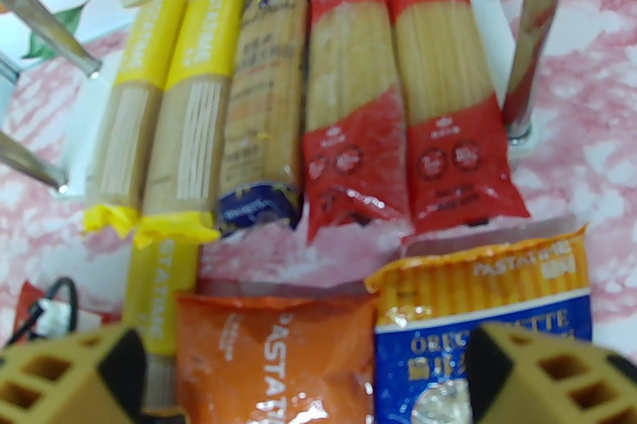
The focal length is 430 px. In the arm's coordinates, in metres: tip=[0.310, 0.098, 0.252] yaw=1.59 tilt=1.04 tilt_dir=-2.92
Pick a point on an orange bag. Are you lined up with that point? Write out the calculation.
Orange bag: pixel (275, 375)
Where the gripper would land, going straight down: (405, 366)
Gap right in the picture ≈ -0.094 m
Gap up in the picture ≈ -0.003 m
Picture right, in the arm's axes = (cos(yaw), sin(yaw)) = (cos(1.59), sin(1.59)) = (-0.019, 1.000)
Picture up, in the arm's axes = (-sin(yaw), cos(yaw)) = (-1.000, -0.019)
Move = gap right × picture right + gap up × picture up = -0.094 × (-0.019, 1.000) + (-0.003) × (-1.000, -0.019) = (0.005, -0.094) m
New position = tip + move = (0.310, 0.098) + (0.005, -0.094) = (0.315, 0.004) m
Distance to move = √(0.005² + (-0.094)²) = 0.094 m
Lined up (within 0.02 m)? 0.094 ≥ 0.02, so no
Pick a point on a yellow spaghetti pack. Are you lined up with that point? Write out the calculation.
Yellow spaghetti pack: pixel (179, 206)
Where the gripper would land, going straight down: (405, 366)
Gap right in the picture ≈ -0.156 m
Gap up in the picture ≈ 0.121 m
Picture right, in the arm's axes = (cos(yaw), sin(yaw)) = (cos(1.59), sin(1.59)) = (-0.019, 1.000)
Picture up, in the arm's axes = (-sin(yaw), cos(yaw)) = (-1.000, -0.019)
Move = gap right × picture right + gap up × picture up = -0.156 × (-0.019, 1.000) + 0.121 × (-1.000, -0.019) = (-0.118, -0.158) m
New position = tip + move = (0.310, 0.098) + (-0.118, -0.158) = (0.192, -0.060) m
Distance to move = √((-0.118)² + (-0.158)²) = 0.197 m
Lined up (within 0.02 m)? 0.197 ≥ 0.02, so no
